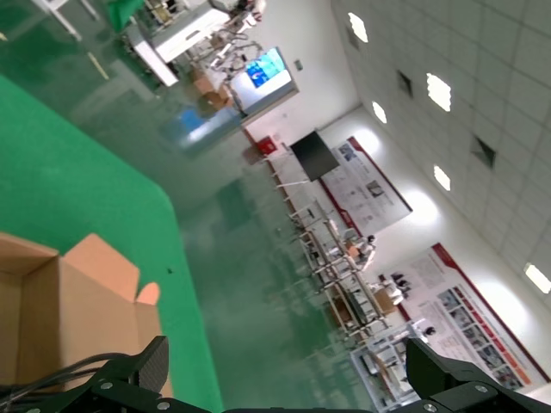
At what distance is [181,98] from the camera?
464.9cm

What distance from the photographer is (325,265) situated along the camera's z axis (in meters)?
5.367

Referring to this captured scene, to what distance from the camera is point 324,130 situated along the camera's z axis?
6982 millimetres

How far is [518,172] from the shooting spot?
400.8 cm

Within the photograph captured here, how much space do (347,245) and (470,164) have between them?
7.030 feet

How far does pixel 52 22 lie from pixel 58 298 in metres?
3.252

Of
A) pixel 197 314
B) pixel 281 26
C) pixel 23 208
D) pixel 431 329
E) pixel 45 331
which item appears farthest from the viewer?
pixel 281 26

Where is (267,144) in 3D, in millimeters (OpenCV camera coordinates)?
(-191, -1240, 6655)

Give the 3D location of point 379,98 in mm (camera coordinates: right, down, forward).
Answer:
(1906, -2042, 6269)

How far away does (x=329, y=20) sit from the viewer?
6279mm

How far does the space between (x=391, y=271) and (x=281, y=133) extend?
3270 mm

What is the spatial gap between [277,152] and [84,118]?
454.5 centimetres

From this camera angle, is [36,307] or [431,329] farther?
[431,329]

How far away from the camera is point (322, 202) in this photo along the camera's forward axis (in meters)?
6.268

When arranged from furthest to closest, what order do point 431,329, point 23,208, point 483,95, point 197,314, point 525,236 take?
1. point 431,329
2. point 525,236
3. point 483,95
4. point 197,314
5. point 23,208

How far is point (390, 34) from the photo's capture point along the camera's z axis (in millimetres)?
4970

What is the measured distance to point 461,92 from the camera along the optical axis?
423.1 cm

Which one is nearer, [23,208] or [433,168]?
[23,208]

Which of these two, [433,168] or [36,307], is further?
[433,168]

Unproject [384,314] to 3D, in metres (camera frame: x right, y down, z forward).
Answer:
(1.445, 1.436, 4.523)

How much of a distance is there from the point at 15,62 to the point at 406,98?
509.8 centimetres

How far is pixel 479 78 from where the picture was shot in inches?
151.24

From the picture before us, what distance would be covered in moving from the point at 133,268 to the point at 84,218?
11.1cm
